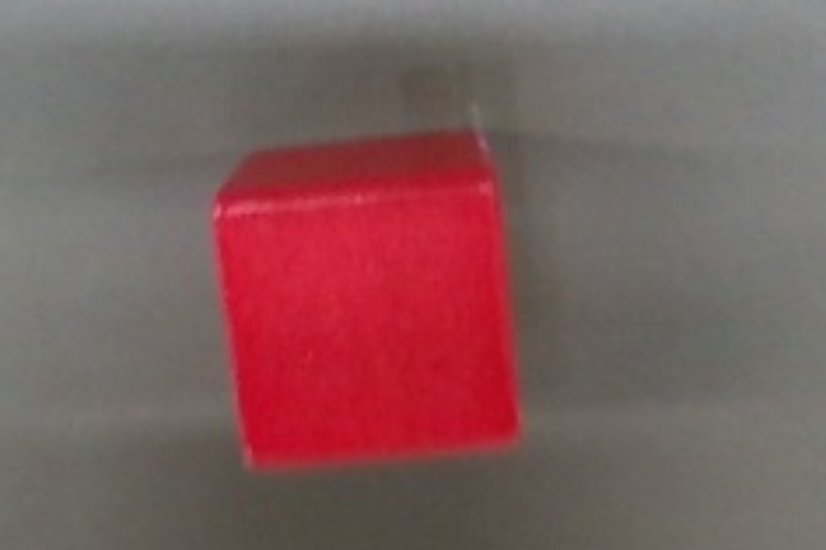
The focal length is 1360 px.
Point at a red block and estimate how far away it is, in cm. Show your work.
Location: (362, 250)
Edges: (226, 314), (504, 287)
Apparent span = √((504 − 226)² + (314 − 287)²) = 279 px
True span ≈ 4.9 cm
Depth = focal length × true span ÷ apparent span = 1360 × 4.9 ÷ 279 = 23.9 cm
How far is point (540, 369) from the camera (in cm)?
29.5
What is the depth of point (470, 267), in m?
0.23
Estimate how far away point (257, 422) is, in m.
0.24
